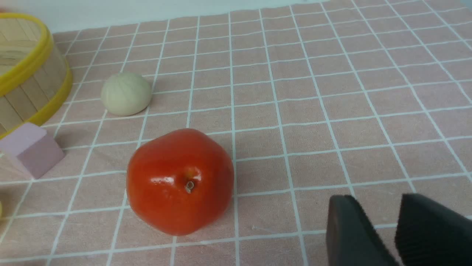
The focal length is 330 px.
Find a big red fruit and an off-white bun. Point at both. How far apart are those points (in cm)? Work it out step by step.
Big red fruit: pixel (180, 181), depth ≈ 22.0 cm
Off-white bun: pixel (125, 93), depth ≈ 36.1 cm
Offset across the image ≈ 11.4 cm
Depth offset = 36.1 - 22.0 = 14.1 cm
Distance = sqrt(offset across the image^2 + depth offset^2) = sqrt(11.4^2 + 14.1^2) = 18.1 cm
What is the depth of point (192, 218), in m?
0.228
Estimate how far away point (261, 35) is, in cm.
48.4
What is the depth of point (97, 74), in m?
0.446
